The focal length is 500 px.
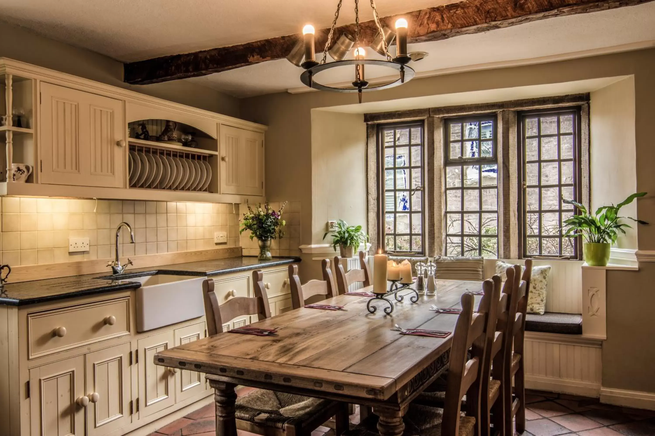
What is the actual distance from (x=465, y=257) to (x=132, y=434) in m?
2.97

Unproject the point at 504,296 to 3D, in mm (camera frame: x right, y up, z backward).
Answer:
(773, -342, -2170)

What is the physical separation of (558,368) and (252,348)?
9.32 feet

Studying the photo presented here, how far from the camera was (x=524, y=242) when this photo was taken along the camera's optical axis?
438cm

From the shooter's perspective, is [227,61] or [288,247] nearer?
[227,61]

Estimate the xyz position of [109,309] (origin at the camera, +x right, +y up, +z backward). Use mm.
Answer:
(-1244, -524, -2842)

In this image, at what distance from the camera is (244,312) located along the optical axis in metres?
2.36

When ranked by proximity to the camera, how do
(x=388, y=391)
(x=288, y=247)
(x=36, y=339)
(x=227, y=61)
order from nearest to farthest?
(x=388, y=391) → (x=36, y=339) → (x=227, y=61) → (x=288, y=247)

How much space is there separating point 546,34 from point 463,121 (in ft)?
4.65

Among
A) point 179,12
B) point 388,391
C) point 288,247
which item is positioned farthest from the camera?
point 288,247

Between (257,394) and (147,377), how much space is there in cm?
114

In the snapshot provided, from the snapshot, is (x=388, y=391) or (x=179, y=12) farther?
(x=179, y=12)

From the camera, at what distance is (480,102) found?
443 centimetres

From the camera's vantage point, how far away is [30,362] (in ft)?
7.97

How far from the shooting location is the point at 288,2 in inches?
110

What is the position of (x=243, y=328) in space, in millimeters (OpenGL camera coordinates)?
(-359, -469, -2115)

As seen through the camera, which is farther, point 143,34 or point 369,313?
point 143,34

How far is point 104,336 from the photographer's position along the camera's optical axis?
2.81 m

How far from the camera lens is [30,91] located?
2807 millimetres

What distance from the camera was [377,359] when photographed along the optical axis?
166 centimetres

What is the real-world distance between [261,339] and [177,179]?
90.1 inches

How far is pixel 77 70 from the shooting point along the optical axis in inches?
134

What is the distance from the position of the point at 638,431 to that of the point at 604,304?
2.80 feet
